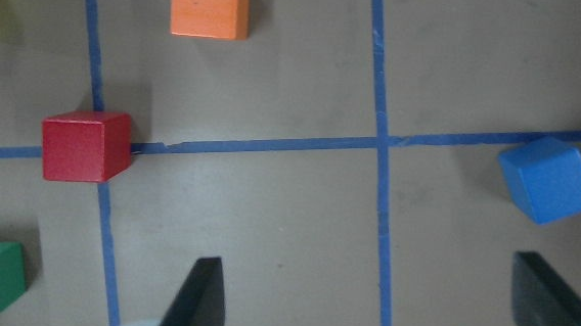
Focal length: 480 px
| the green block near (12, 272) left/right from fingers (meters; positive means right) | -0.288 |
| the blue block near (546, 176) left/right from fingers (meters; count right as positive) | 0.154 |
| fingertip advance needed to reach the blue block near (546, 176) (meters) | 0.202 |
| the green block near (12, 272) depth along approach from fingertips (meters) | 0.237 |
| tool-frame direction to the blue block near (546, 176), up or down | down |
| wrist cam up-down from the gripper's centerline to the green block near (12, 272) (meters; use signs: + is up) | -0.124 |
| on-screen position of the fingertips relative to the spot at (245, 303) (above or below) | above |
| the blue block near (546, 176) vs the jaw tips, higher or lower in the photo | higher |
